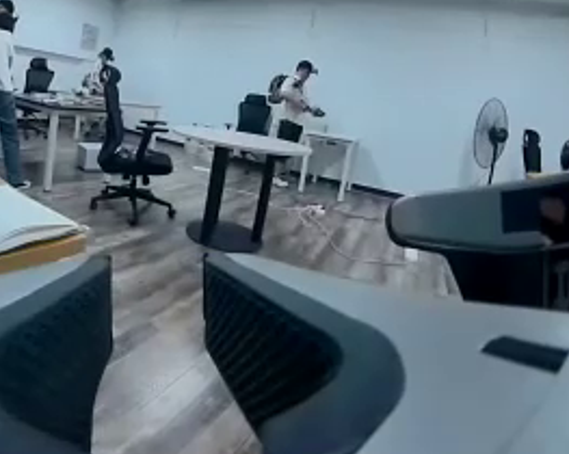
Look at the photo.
I'd like the distance from the camera to point (87, 130). Report lengths in m. Reply in plain English.
The camera is separated from point (87, 130) by 4.46 meters.
What depth would a depth sensor at the camera report for point (50, 279) in m? Reply in plain English.
The estimated depth of point (50, 279) from the camera is 0.07 meters.
is point (7, 139) closer than 4 meters to the camera
Reply YES or NO.
YES.
How far are point (453, 5) and point (431, 70) from each other in m? Reply in plain English.
The straight-line distance between point (453, 5) and point (431, 70) is 0.96 meters.
Give the depth of point (431, 70) relative to the camera. Report lengths in m. Reply in plain English.
Along the camera's viewing axis, point (431, 70) is 4.14 meters out.
Let me know the depth of point (258, 132). Report lengths in m. Reply in plain English.
The z-distance from the camera to point (258, 132) is 4.71 meters.
How distant is point (258, 132) from point (7, 139) in m? Reply in plain English.
The direct distance between point (7, 139) and point (258, 132) works out to 3.42 meters.
